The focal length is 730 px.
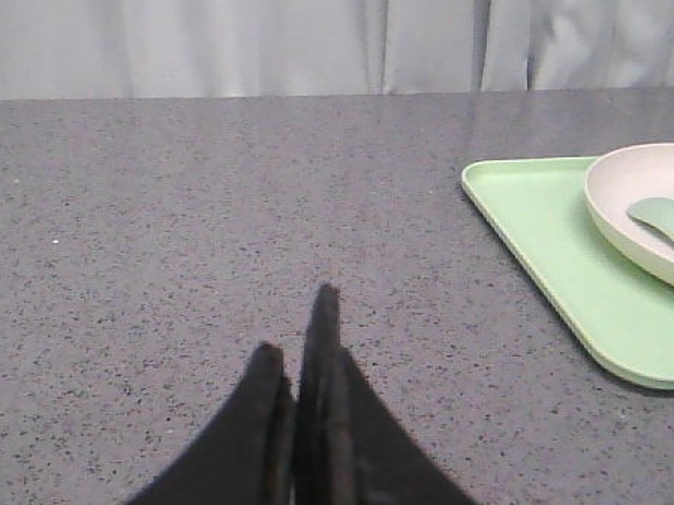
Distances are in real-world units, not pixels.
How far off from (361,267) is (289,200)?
106mm

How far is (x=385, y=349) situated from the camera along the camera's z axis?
414 mm

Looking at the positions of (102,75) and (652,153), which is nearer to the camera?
(652,153)

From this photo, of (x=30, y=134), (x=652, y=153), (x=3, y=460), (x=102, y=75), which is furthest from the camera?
(x=102, y=75)

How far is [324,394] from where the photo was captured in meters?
0.105

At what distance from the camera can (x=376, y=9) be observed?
0.747 meters

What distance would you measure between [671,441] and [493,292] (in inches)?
5.41

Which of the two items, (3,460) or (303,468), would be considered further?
(3,460)

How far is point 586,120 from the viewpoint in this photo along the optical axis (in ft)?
2.468

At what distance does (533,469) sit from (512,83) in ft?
1.835

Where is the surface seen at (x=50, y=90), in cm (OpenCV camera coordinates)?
(-28.4, -16.0, 71.8)

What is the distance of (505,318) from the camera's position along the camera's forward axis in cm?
44.7

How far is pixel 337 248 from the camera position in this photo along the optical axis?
1.665ft

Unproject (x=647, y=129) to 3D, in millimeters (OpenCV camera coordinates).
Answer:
(305, -121, 736)

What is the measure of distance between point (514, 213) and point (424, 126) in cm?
18.6

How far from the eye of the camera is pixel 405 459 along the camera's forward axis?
86 mm

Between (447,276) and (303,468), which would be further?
(447,276)

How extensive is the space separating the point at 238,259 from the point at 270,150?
18.4 centimetres

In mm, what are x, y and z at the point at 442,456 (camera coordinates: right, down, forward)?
(49, 95, 349)

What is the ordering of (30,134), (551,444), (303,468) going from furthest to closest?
(30,134), (551,444), (303,468)

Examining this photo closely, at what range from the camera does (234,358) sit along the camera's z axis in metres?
0.401

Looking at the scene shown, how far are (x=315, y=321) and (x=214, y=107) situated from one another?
0.634 metres

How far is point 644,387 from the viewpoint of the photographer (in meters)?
0.401
